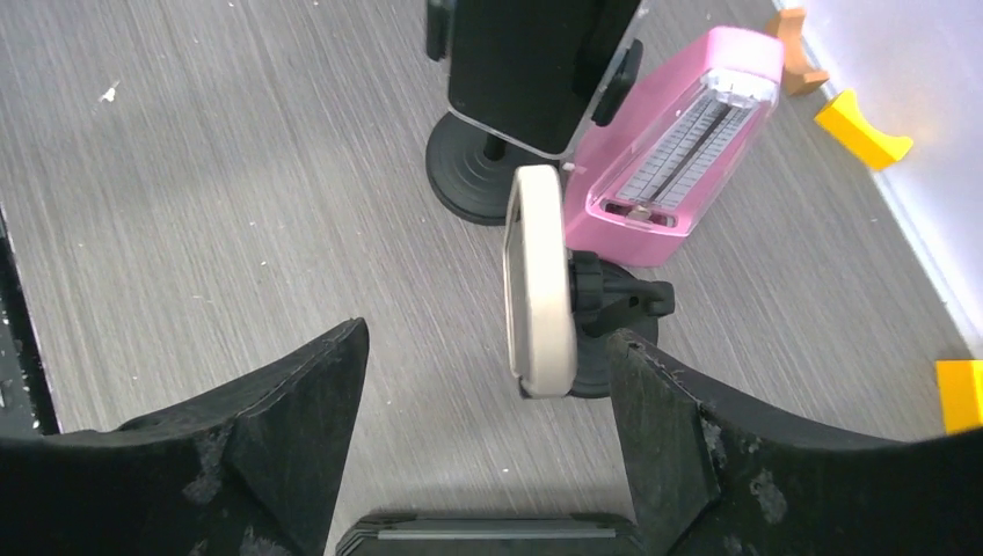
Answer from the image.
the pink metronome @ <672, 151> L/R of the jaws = right
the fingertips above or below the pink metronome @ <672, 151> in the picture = below
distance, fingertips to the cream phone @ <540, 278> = 2.4 centimetres
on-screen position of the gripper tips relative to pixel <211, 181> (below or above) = below
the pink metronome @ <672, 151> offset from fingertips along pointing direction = 15.7 centimetres
